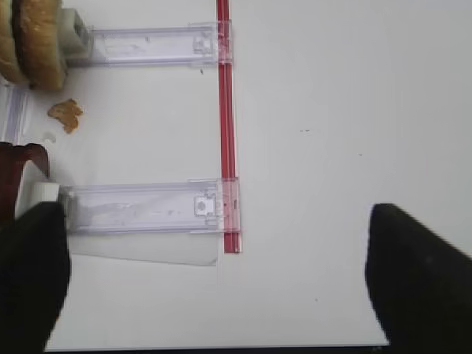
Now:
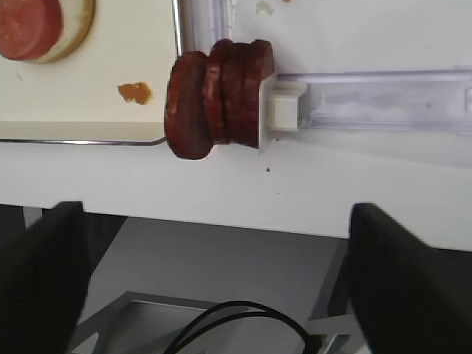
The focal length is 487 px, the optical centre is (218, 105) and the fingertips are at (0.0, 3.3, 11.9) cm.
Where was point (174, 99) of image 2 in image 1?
out of view
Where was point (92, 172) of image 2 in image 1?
out of view
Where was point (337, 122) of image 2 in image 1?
[97, 229]
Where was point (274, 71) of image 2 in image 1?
[48, 176]
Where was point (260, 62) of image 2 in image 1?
[30, 151]
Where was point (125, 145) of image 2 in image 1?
out of view
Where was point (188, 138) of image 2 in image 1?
out of view
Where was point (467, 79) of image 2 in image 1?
[195, 189]
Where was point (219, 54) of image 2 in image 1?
out of view
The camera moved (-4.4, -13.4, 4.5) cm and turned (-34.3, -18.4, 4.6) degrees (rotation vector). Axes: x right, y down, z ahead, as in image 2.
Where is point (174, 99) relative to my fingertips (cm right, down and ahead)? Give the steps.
In image 1: out of view, so can't triangulate
Depth: about 24.6 cm
Right of the camera = (x - centre x) * depth / focal length = (174 - 218) * 24.6 / 487 = -2.2 cm
Down from the camera = (y - centre y) * depth / focal length = (99 - 105) * 24.6 / 487 = -0.3 cm
From the fingertips = (right, down, depth) - fingertips = (-2.2, -0.3, 24.6) - (0.0, 3.3, 11.9) = (-2.2, -3.6, 12.7) cm
Is that point where the fingertips would close? no
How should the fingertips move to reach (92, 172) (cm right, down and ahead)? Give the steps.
In image 1: out of view, so can't triangulate
Depth: about 36.6 cm
Right of the camera = (x - centre x) * depth / focal length = (92 - 218) * 36.6 / 487 = -9.5 cm
Down from the camera = (y - centre y) * depth / focal length = (172 - 105) * 36.6 / 487 = 5.0 cm
From the fingertips = (right, down, depth) - fingertips = (-9.5, 5.0, 36.6) - (0.0, 3.3, 11.9) = (-9.5, 1.7, 24.7) cm
Is that point where the fingertips would close? no
